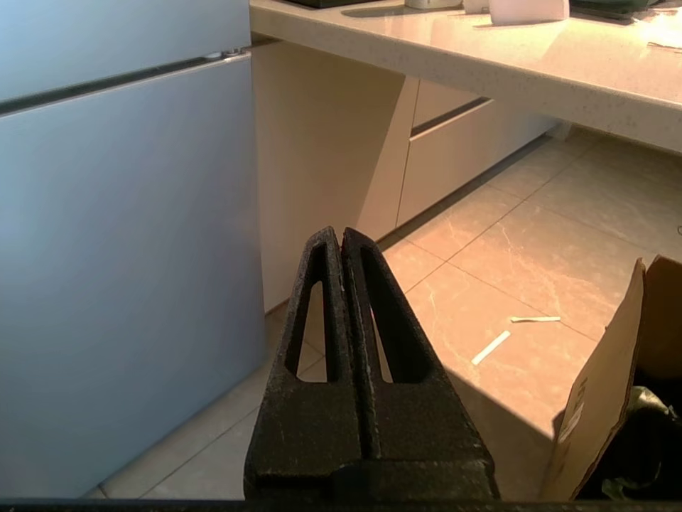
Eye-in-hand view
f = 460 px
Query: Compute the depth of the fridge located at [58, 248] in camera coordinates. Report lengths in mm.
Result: I'd estimate 589 mm.
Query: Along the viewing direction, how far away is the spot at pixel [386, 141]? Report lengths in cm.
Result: Maybe 120.0 cm.
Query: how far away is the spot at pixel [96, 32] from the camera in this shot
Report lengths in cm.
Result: It's about 50.7 cm away.
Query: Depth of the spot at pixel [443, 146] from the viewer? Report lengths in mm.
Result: It's about 1435 mm away.
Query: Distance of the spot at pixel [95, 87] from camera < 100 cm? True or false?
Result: true
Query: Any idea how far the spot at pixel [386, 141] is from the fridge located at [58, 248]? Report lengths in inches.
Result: That's roughly 33.0 in.
